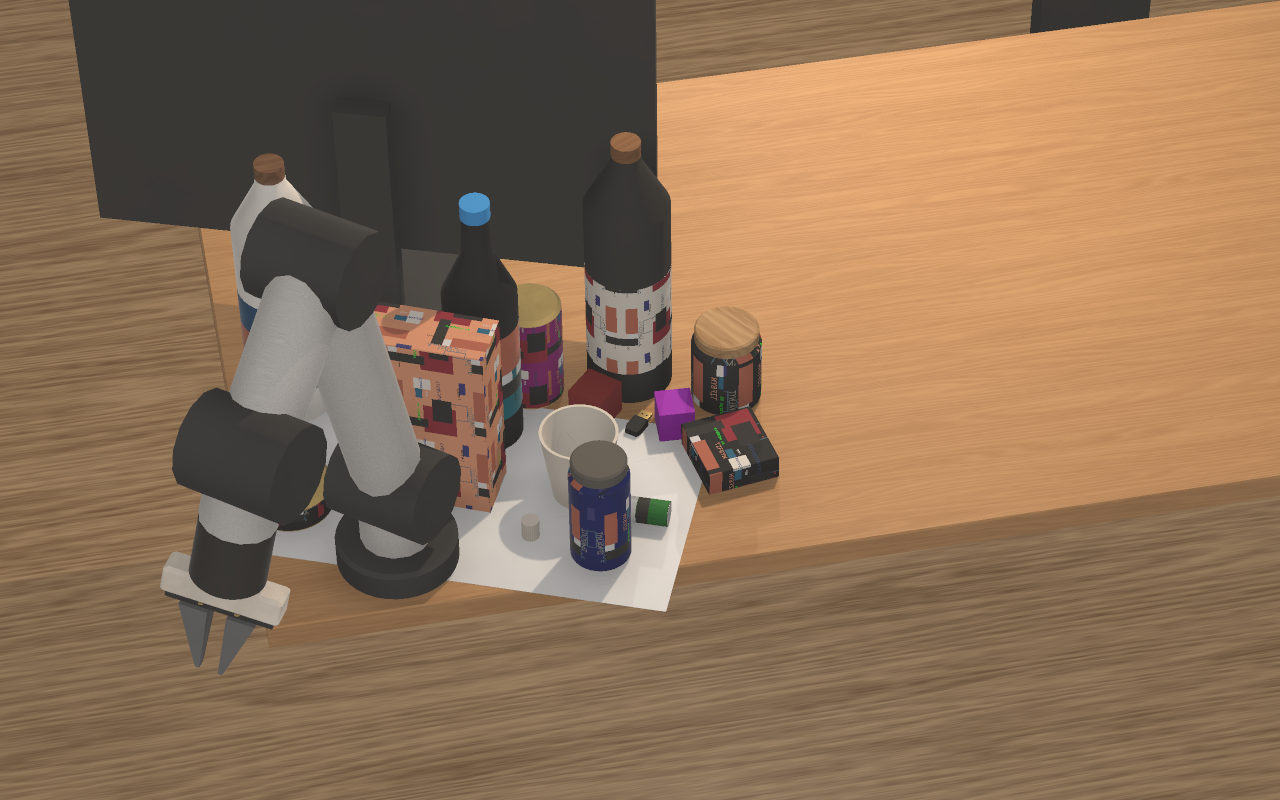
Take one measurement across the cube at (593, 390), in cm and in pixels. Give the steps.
True size ≈ 5.0 cm
Opposite edges: (574, 385), (621, 398)
Apparent size = √((621 − 574)² + (398 − 385)²) = 49 px
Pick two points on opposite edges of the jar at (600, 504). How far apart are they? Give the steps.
True size ≈ 5.9 cm
Opposite edges: (569, 506), (630, 504)
Apparent size = √((630 − 569)² + (506 − 504)²) = 61 px
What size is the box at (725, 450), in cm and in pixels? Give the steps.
True size ≈ 8.2 cm
Opposite edges: (691, 460), (768, 439)
Apparent size = √((768 − 691)² + (460 − 439)²) = 80 px
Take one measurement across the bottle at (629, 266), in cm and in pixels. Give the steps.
True size ≈ 8.7 cm
Opposite edges: (584, 268), (671, 266)
Apparent size = √((671 − 584)² + (268 − 266)²) = 87 px
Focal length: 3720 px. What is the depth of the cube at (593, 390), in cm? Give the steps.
Distance = focal length × true size / apparent size = 3720 × 5.0 / 49 = 379.6 cm
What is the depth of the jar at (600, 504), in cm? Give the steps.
Distance = focal length × true size / apparent size = 3720 × 5.9 / 61 = 359.8 cm
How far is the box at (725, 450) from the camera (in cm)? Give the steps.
Distance = focal length × true size / apparent size = 3720 × 8.2 / 80 = 381.3 cm
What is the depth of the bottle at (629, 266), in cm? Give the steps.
Distance = focal length × true size / apparent size = 3720 × 8.7 / 87 = 372.0 cm
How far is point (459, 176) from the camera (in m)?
3.795
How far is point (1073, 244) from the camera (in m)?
3.996
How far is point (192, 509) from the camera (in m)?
4.907
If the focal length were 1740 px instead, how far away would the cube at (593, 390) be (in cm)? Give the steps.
Distance = focal length × true size / apparent size = 1740 × 5.0 / 49 = 177.6 cm
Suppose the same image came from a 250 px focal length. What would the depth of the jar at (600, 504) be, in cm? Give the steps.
Distance = focal length × true size / apparent size = 250 × 5.9 / 61 = 24.2 cm
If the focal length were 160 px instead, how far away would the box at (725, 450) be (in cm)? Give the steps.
Distance = focal length × true size / apparent size = 160 × 8.2 / 80 = 16.4 cm
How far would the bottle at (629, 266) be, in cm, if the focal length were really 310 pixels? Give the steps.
Distance = focal length × true size / apparent size = 310 × 8.7 / 87 = 31.0 cm
